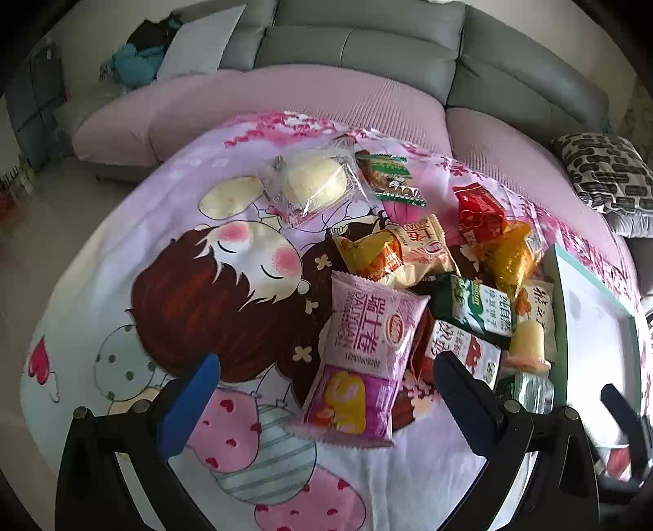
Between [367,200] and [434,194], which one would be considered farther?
[434,194]

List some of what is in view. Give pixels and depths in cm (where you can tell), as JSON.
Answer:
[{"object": "pink-purple packet", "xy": [365, 360], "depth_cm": 12.9}, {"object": "clear-wrapped bun", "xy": [314, 184]}, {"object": "green carton", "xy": [473, 306], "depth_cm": 16.6}, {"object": "red carton", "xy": [465, 351], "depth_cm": 15.0}, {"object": "yellow-orange packet", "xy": [391, 249], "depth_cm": 17.7}, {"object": "cartoon cloth", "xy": [203, 286], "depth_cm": 17.6}]

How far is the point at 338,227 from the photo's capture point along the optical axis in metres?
0.219

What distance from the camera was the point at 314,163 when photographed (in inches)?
7.55

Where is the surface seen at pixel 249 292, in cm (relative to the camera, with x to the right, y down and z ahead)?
(-5.7, 0.8, 18.0)

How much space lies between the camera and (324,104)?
42.1 centimetres

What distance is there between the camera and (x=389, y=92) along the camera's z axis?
1.719 ft

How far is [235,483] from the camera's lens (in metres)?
0.111

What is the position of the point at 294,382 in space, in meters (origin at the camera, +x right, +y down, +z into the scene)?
(-0.021, 0.066, 0.154)

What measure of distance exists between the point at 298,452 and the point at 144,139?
81.8 cm

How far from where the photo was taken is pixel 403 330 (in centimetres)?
13.5

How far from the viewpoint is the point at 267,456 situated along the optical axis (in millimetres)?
123

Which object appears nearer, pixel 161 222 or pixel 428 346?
pixel 428 346

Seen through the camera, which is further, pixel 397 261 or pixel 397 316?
pixel 397 261

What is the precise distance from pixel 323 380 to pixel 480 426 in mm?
87

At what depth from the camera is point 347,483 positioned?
11.7cm

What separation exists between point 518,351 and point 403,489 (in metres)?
0.130

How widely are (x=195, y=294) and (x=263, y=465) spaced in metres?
0.130
